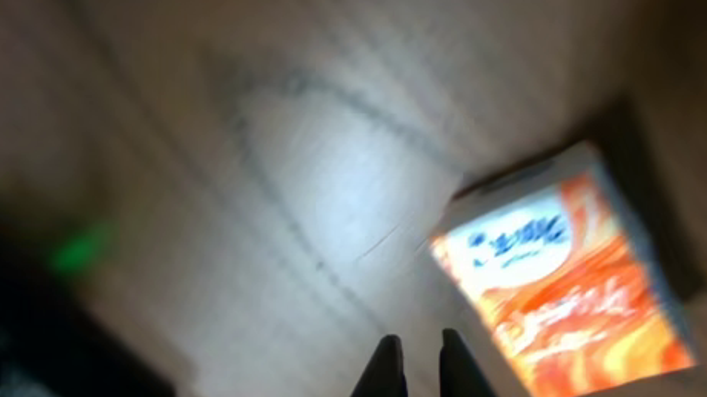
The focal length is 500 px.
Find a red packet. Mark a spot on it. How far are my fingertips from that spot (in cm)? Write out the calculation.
Where the fingertips would meet: at (408, 373), depth ≈ 9.5 cm
Red packet: at (542, 252), depth ≈ 14.1 cm
Ahead = object depth − fingertip depth = 14.1 − 9.5 = 4.6 cm
Right of the fingertips ≈ 3.8 cm
Down from the fingertips ≈ -1.8 cm
Straight-line distance = √(ahead² + right² + down²) = √(4.6² + 3.8² + (-1.8)²) = 6.2 cm
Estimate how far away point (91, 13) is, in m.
0.180
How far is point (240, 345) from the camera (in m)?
0.227
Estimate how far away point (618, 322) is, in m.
0.144
